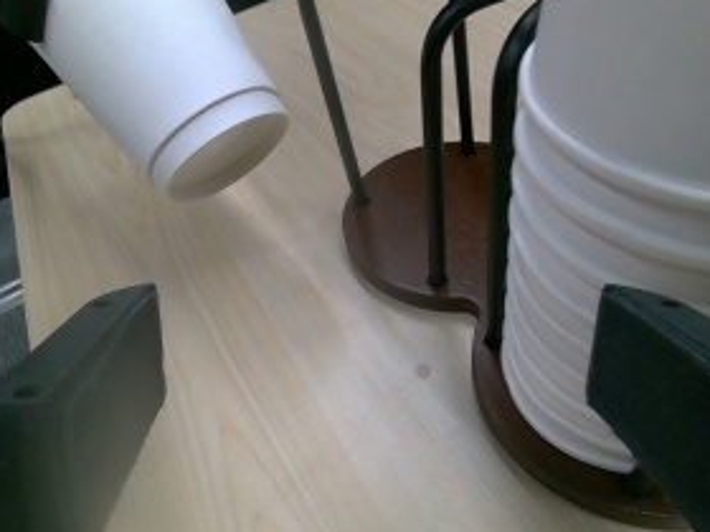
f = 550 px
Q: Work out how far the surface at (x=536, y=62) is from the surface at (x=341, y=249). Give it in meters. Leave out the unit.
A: 0.165
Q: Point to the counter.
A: (x=275, y=406)
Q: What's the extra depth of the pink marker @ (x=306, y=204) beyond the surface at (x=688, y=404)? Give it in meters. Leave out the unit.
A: No pink marker in view.
